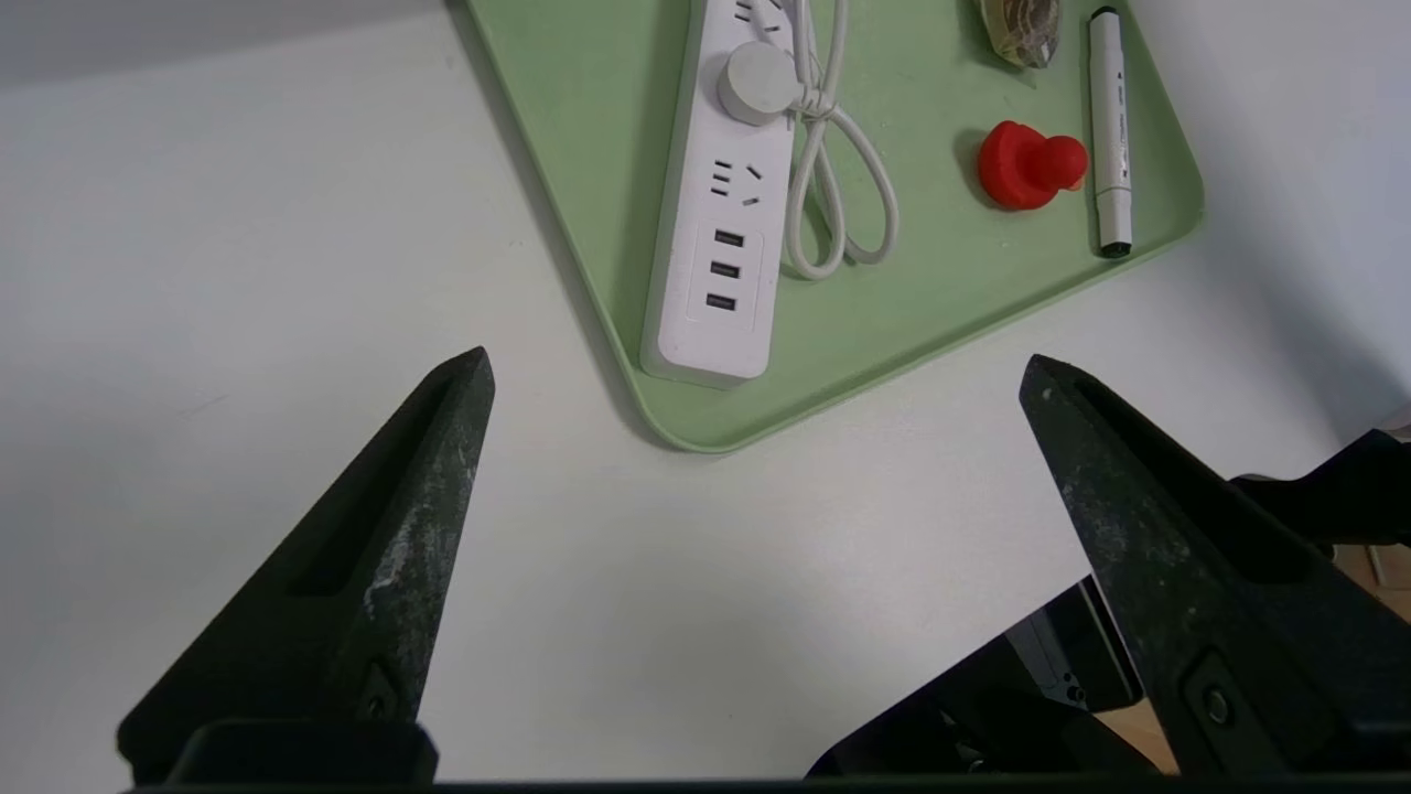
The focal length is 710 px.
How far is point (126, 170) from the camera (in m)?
0.26
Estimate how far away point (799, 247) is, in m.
0.32
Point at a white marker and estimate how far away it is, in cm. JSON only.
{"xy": [1109, 127], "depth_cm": 40.4}
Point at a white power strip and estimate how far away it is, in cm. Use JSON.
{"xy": [728, 210], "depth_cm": 29.8}
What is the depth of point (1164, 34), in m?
0.45
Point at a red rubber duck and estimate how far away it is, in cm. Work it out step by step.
Location: (1025, 165)
Endpoints: (977, 156), (1078, 184)
Size in pixels = sqrt((1078 - 977)^2 + (184 - 156)^2) = 105 px
Real size: about 5.1 cm
Distance from the camera = focal length * real size / size in pixels = 710 * 5.1 / 105 = 34.5 cm
